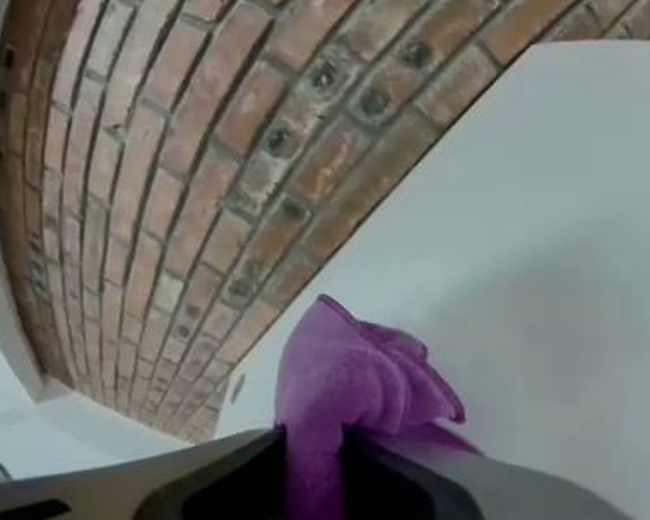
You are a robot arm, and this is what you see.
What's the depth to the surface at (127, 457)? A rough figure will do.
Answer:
73 cm
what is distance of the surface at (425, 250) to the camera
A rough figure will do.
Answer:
22 cm
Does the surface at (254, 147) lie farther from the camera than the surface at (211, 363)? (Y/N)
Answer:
N
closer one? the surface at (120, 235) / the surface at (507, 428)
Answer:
the surface at (507, 428)
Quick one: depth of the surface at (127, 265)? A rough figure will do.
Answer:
42 cm
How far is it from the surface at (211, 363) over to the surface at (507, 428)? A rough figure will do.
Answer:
62 cm
